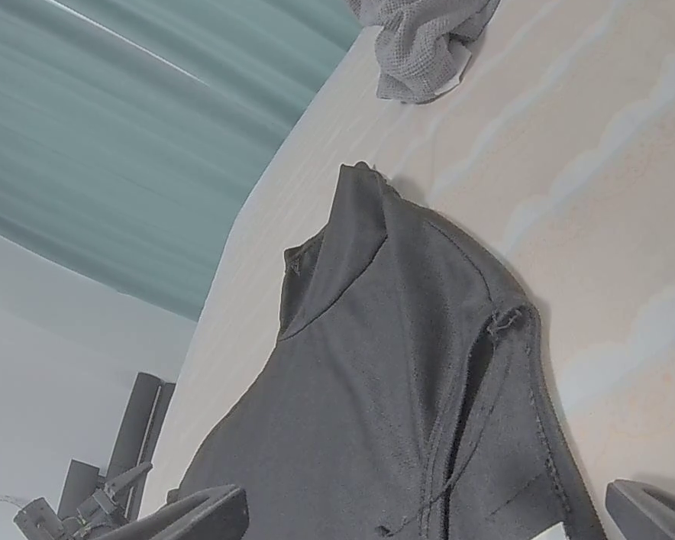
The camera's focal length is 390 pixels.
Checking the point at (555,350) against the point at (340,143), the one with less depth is the point at (555,350).
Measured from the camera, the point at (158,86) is 1.66 meters away.
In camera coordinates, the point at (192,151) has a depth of 1.89 meters.
